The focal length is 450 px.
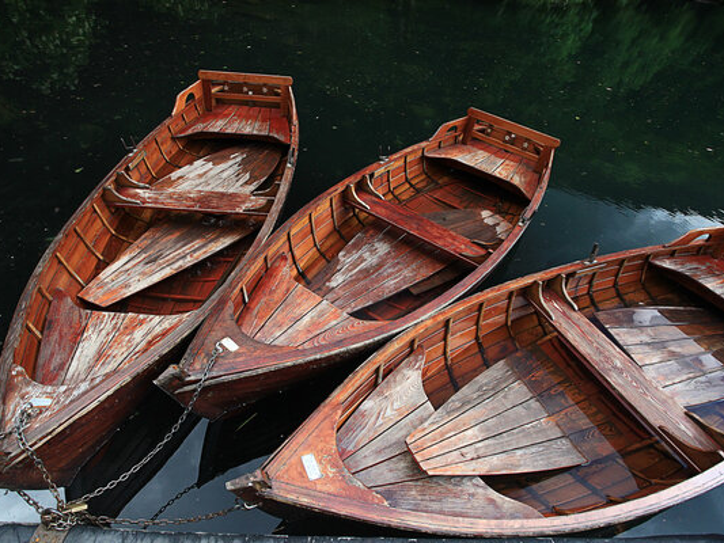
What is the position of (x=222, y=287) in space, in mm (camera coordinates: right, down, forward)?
(-1640, 183, 5215)

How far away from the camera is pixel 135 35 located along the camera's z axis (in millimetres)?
15102

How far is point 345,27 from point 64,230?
16173 millimetres

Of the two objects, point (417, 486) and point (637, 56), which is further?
point (637, 56)

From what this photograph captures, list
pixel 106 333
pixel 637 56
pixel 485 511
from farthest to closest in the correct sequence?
pixel 637 56 > pixel 106 333 > pixel 485 511

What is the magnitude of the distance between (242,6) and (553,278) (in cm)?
1902

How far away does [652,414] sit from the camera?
4.66 metres

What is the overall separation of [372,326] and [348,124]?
8.28 m

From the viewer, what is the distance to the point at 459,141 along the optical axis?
9296 millimetres

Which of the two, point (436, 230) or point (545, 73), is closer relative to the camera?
point (436, 230)

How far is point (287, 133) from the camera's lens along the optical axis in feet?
28.3

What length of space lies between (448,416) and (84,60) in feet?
48.3

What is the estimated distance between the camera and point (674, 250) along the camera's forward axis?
22.3 ft

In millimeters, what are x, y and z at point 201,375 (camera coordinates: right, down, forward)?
(-1476, 956, 4091)

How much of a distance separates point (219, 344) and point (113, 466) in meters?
2.03

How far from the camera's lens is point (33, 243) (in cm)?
727

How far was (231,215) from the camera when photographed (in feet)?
21.7

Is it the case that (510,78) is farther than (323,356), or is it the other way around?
(510,78)

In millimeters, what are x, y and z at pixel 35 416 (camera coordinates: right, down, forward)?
(-2700, 1198, 3639)

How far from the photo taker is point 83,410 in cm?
373

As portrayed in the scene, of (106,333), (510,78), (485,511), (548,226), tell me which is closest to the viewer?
(485,511)

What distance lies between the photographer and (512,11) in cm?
2408

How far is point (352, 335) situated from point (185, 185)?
14.6 ft
